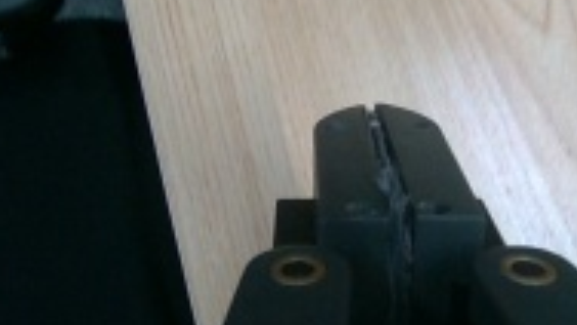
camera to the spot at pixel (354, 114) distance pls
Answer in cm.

11.3

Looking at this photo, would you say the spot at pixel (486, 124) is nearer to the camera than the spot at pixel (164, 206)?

yes

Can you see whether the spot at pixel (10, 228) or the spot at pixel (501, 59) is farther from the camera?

spot at pixel (10, 228)

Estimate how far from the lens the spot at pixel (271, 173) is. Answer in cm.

16.0

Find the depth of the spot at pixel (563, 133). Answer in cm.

15.6

